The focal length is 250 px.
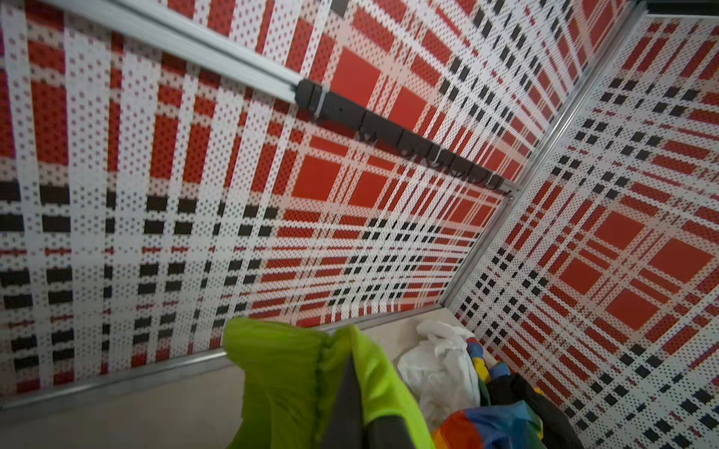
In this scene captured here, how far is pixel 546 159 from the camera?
0.769 metres

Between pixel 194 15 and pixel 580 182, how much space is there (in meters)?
0.904

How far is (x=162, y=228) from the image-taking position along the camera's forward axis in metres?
0.328

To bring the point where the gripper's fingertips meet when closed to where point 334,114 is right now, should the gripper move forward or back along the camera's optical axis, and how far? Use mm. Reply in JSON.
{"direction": "forward", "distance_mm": 227}

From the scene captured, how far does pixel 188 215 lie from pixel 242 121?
0.141 metres

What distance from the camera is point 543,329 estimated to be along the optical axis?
2.444ft

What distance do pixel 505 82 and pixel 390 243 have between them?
413 millimetres

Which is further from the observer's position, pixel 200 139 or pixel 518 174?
pixel 518 174

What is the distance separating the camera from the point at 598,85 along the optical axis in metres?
0.693

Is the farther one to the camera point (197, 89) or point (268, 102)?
point (268, 102)

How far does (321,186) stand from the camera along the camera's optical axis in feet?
1.396

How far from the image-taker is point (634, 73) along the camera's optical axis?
641 mm

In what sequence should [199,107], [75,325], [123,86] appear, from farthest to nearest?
1. [75,325]
2. [199,107]
3. [123,86]

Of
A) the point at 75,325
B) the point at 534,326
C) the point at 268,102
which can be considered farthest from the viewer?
the point at 534,326

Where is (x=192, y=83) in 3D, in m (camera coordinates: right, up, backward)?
(-0.180, 0.135, -0.262)

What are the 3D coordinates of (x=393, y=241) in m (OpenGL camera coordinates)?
(0.075, -0.046, -0.639)

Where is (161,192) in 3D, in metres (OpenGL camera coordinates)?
(-0.246, 0.034, -0.305)

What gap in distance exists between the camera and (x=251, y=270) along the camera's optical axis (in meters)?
0.448

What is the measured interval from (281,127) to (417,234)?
1.482 ft

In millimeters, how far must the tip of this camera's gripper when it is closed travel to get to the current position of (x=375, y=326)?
635

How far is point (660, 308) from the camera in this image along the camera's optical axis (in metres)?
0.582

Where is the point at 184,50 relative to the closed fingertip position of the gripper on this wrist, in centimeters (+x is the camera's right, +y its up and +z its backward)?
(-15.9, 19.3, -12.9)

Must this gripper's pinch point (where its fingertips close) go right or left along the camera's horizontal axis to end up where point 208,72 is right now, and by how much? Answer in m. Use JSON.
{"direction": "left", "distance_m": 0.163}

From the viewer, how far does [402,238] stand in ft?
2.142

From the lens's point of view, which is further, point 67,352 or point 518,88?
point 518,88

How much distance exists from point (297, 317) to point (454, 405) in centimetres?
37.9

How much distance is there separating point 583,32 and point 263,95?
0.751 metres
